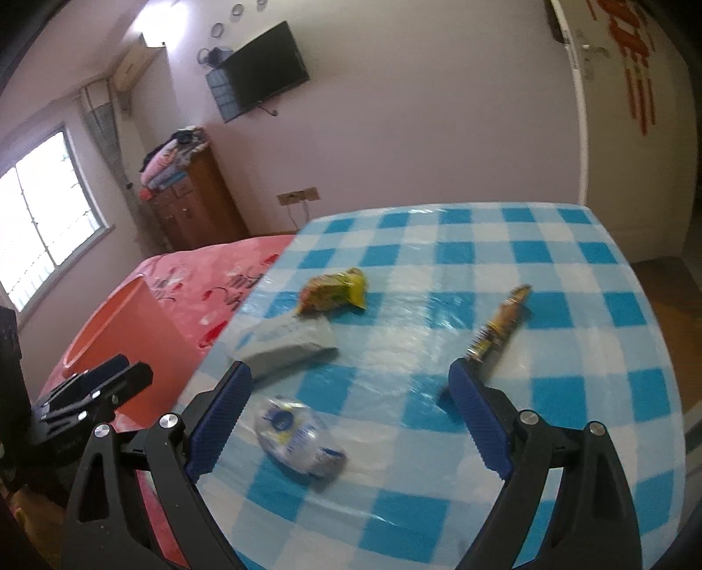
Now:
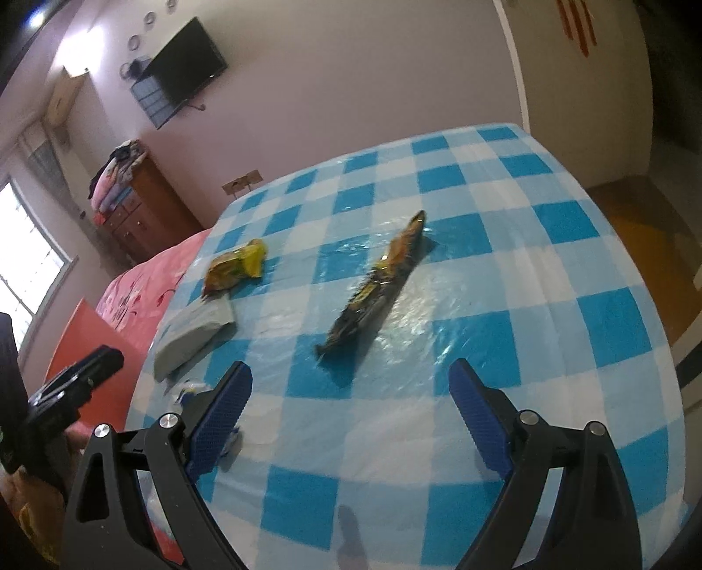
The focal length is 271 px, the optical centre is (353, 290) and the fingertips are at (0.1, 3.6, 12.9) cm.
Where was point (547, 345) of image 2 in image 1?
[605, 404]
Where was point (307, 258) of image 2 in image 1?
[414, 302]
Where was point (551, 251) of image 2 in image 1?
[613, 333]
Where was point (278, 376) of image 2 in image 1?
[391, 408]
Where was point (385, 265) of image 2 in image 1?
[497, 325]
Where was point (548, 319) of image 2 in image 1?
[607, 386]
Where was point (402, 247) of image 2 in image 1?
[511, 312]
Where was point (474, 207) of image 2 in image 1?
[560, 286]
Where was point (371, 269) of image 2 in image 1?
[485, 326]
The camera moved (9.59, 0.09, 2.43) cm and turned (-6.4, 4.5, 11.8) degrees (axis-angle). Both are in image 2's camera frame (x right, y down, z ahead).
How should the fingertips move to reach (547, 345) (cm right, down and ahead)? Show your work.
Same point in image 1: (605, 404)
Lens distortion: too large to triangulate
Estimated depth ≈ 14.0 cm
Right of the camera ≈ 12.6 cm
Down from the camera ≈ 3.5 cm
From the fingertips = (right, down, depth) - fingertips = (12.6, 3.5, 14.0) - (0.1, 3.6, 12.9) = (12.5, -0.1, 1.1) cm
Would the fingertips close on that exact spot? no
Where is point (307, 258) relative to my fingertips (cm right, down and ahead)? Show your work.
Same point in image 1: (414, 302)
Lens distortion: small
Without the rotation = (414, 302) rotated by (6.4, -4.5, -11.8) degrees = (390, 261)
Parallax in x = 390 - 307 = 83 px
Pixels from centre = 390 - 353 = 37 px
Depth = (focal length · move right - pixels from centre · move ahead) / parallax = (271 · 9.59 - 37 · 2.43) / 83 = (2598.89 - 89.91) / 83 = 2508.98 / 83 = 30.2 cm
Right of the camera = (x - centre x) · depth / focal length = (307 - 353) · 30.2 / 271 = -5.1 cm
Down from the camera = (y - centre y) · depth / focal length = (258 - 290) · 30.2 / 271 = -3.6 cm
From the fingertips = (right, down, depth) - fingertips = (-5.1, -3.6, 30.2) - (0.1, 3.6, 12.9) = (-5.2, -7.2, 17.3) cm
Would the fingertips close on that exact spot? no
